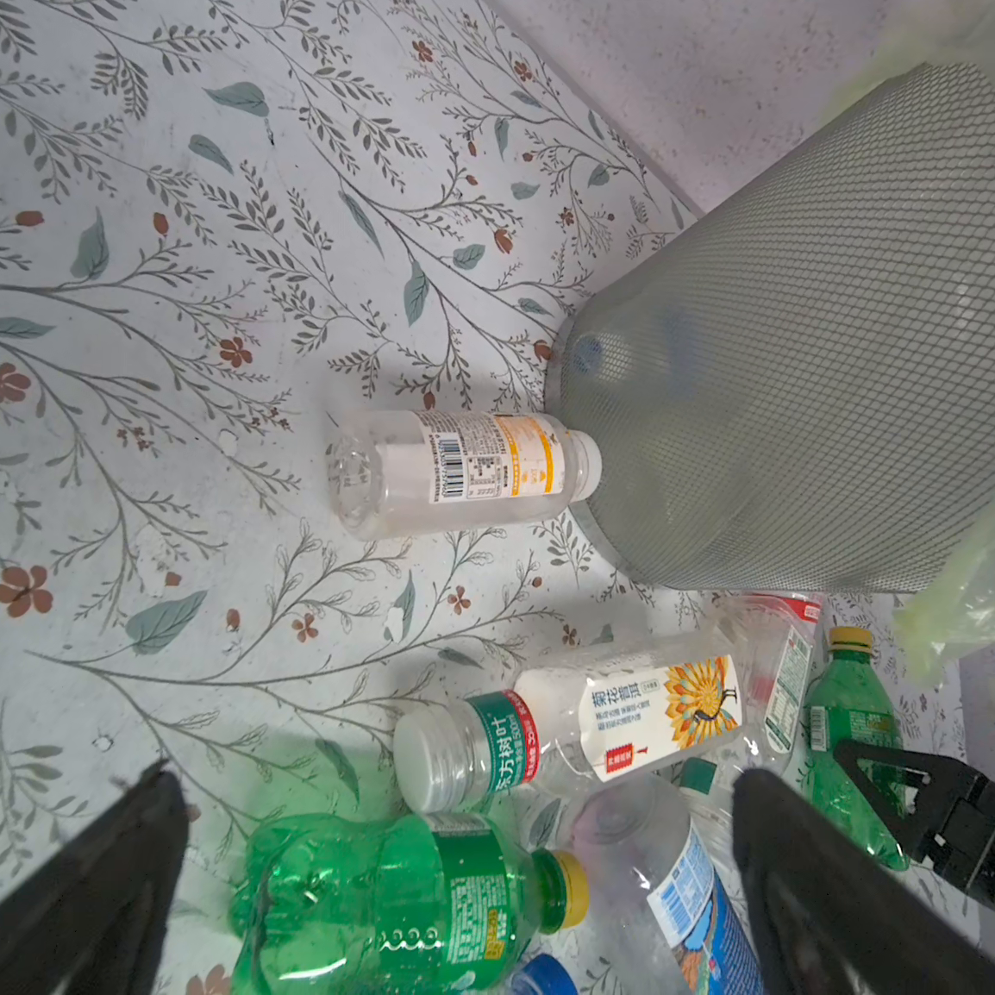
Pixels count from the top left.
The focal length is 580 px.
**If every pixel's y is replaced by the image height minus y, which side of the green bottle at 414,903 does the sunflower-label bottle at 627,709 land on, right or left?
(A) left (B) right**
B

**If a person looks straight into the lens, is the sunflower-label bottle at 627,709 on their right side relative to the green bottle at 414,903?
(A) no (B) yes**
A

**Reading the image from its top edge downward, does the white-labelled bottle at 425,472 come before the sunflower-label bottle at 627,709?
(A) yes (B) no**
A

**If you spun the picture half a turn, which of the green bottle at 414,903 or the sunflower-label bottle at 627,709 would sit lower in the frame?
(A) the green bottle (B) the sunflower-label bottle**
B

